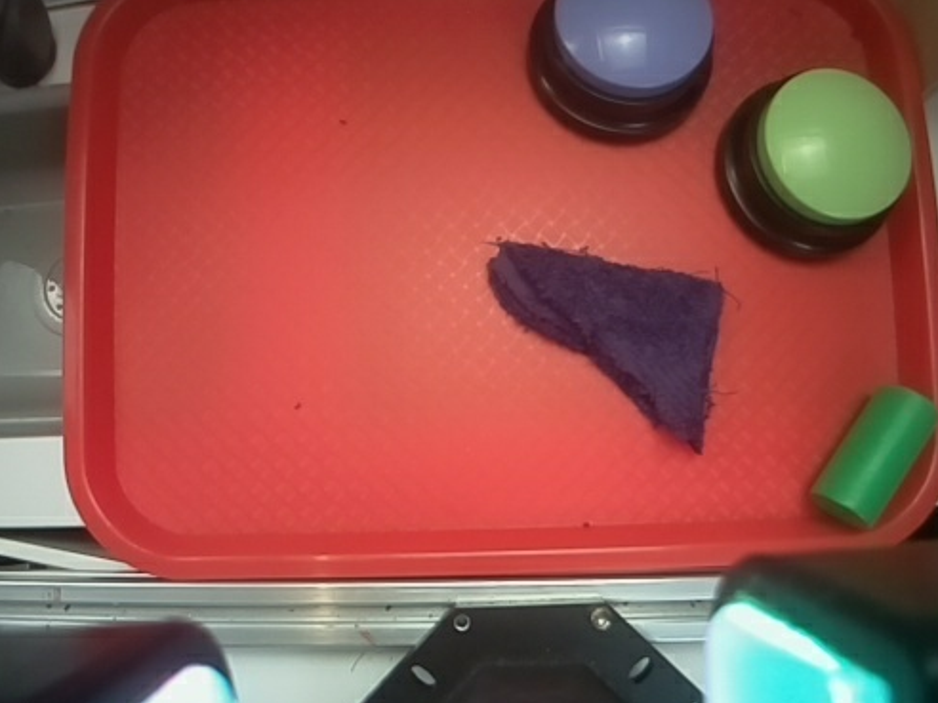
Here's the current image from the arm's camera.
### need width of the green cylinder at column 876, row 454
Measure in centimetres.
Looks like 3 cm.

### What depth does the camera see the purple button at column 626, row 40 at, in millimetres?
265 mm.

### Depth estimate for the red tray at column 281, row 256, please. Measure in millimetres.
Roughly 293 mm.

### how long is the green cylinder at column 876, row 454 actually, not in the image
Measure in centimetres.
Somewhere around 7 cm.

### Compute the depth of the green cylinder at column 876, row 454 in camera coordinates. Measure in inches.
I'd say 11 in.

